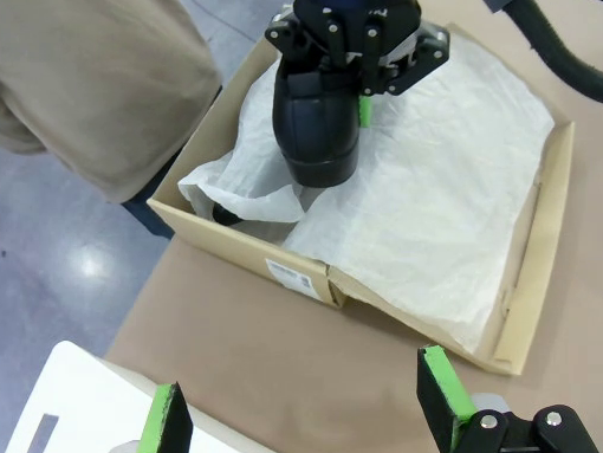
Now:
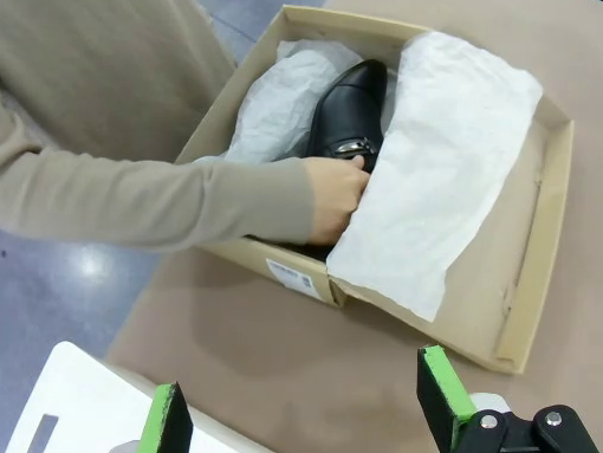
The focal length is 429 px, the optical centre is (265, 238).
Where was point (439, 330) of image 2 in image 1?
[438, 331]
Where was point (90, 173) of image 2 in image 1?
moved
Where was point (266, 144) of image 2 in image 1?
[269, 147]
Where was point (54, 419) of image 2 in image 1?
[55, 418]
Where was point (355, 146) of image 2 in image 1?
moved
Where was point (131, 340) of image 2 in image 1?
[131, 339]
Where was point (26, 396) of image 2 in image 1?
[26, 396]
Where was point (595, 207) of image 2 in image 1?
[594, 208]
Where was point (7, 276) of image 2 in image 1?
[7, 275]
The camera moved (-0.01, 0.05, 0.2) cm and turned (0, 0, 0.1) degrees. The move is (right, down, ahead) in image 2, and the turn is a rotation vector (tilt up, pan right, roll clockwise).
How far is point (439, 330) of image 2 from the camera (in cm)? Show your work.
Same point in image 1: (438, 331)
Lens distortion: too large to triangulate
Depth by eye ≈ 43.0 cm
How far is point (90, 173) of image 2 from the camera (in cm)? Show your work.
Same point in image 1: it moved, so can't triangulate
Depth by eye ≈ 35.4 cm
